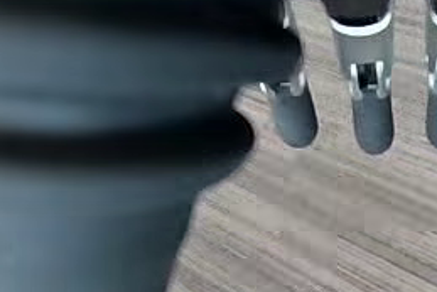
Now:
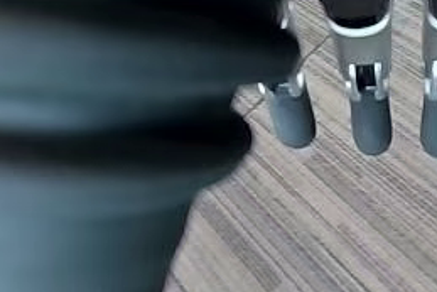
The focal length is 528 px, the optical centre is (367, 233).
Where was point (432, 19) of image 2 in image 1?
on the gripper
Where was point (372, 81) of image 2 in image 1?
on the gripper
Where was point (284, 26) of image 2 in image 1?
on the gripper
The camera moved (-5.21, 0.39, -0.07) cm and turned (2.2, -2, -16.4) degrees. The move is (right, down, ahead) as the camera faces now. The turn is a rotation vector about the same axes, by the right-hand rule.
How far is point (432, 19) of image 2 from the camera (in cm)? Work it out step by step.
In image 1: it moves with the camera, so can't triangulate
Depth by eye ≈ 12.4 cm
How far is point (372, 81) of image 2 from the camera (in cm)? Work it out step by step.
In image 1: it moves with the camera, so can't triangulate
Depth by eye ≈ 14.8 cm
